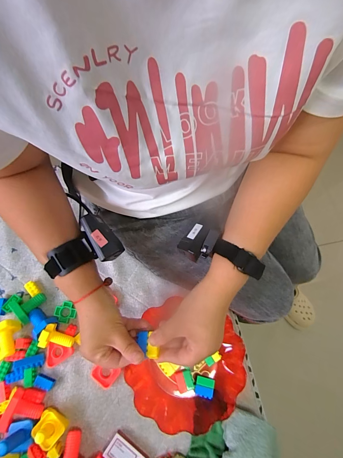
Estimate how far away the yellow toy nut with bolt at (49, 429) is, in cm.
39.5
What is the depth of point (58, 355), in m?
0.445
